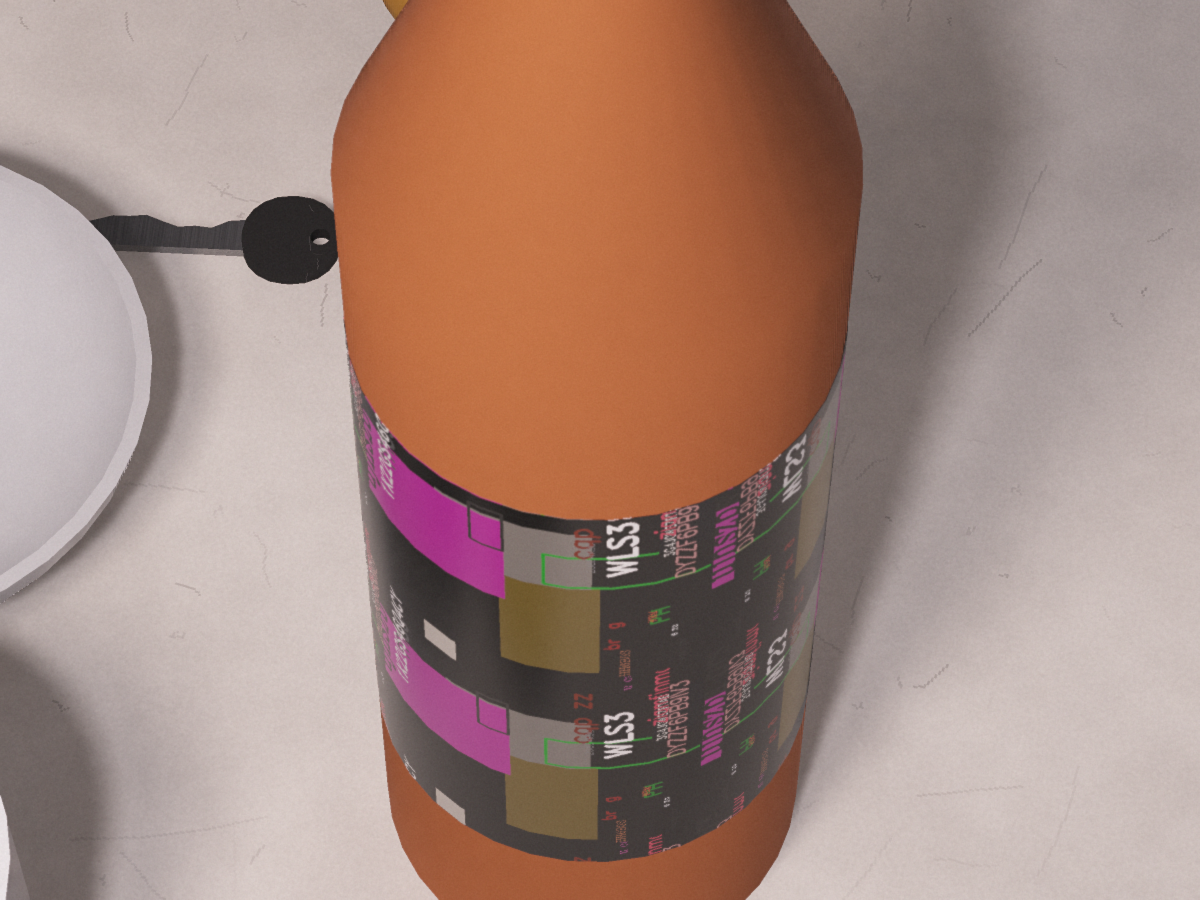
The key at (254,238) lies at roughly 733 mm from the camera.
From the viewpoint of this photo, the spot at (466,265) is 488 mm away.
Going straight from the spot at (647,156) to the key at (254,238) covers 269 mm.
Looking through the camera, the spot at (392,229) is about 495 mm away.
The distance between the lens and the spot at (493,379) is 498 mm.
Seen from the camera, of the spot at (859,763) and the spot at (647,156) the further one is the spot at (859,763).
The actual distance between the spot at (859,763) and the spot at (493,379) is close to 197 mm.
